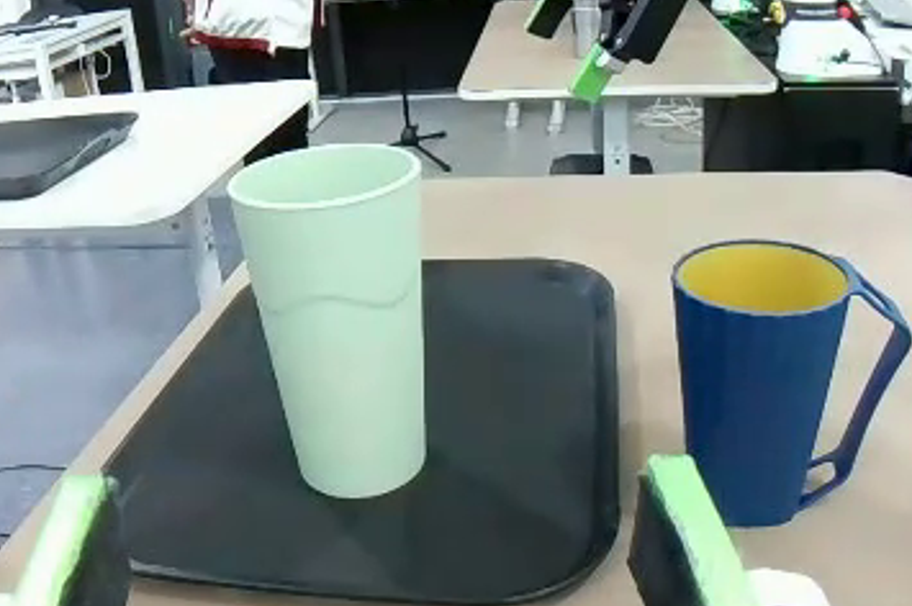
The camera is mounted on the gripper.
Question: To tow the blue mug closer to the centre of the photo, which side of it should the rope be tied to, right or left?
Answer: Left

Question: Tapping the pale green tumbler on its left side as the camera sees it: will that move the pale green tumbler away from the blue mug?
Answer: No

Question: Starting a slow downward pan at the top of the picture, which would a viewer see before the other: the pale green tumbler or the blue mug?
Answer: The pale green tumbler

